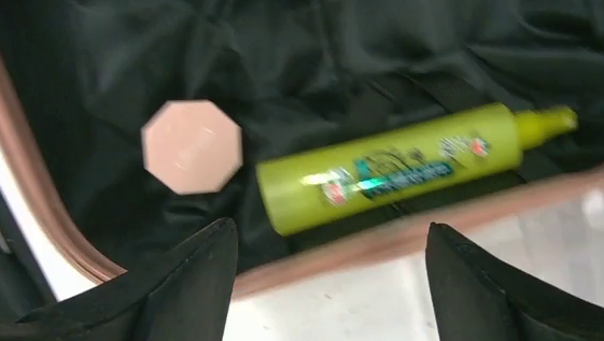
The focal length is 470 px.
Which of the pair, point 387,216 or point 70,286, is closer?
point 387,216

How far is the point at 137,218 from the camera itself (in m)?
0.335

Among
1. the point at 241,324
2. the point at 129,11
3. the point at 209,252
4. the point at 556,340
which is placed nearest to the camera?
the point at 556,340

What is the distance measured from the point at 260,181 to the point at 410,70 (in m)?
0.132

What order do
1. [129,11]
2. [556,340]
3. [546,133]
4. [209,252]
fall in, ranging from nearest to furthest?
[556,340] → [209,252] → [546,133] → [129,11]

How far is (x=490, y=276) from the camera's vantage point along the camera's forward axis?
92mm

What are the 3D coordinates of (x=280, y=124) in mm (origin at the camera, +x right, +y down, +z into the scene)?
(-14, -32, 332)

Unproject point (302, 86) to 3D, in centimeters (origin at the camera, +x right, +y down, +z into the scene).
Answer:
(0.1, -6.1, 34.3)

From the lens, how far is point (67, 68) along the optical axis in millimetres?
315

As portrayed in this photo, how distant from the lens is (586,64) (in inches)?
11.90

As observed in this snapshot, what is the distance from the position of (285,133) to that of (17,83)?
0.162 meters

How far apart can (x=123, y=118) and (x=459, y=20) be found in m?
0.247

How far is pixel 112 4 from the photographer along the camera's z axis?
326 mm

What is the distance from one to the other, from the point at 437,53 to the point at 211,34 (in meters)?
0.161

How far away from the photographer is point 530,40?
31.7cm

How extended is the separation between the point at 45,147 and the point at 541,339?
0.966ft

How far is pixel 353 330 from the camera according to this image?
39.2 centimetres

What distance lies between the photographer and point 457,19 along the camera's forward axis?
328mm

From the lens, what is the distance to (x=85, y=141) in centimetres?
31.3

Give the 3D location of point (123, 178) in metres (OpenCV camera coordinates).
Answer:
(-0.120, 0.005, 0.328)

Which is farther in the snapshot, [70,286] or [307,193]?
[70,286]

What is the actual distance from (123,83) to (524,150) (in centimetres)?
27.9

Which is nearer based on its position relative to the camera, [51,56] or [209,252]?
[209,252]
